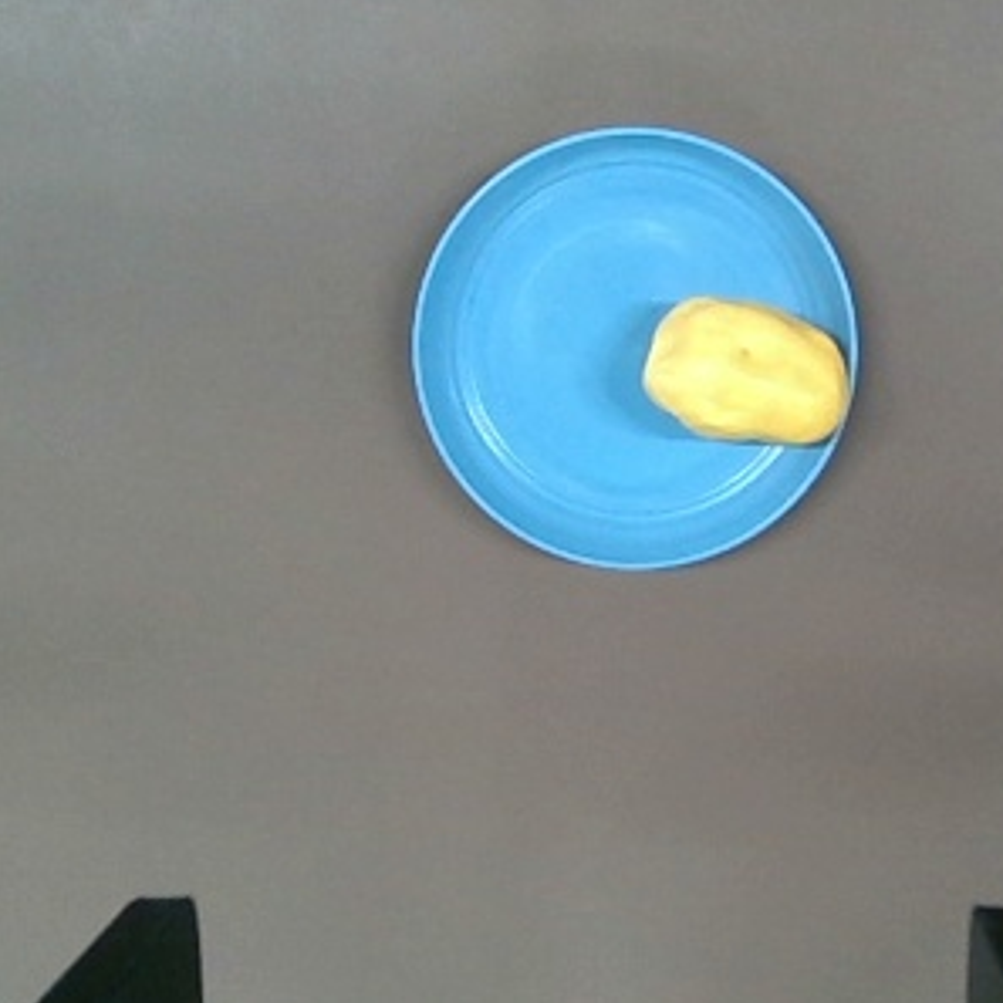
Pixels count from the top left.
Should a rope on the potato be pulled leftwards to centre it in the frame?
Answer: yes
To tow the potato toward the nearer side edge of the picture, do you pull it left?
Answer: no
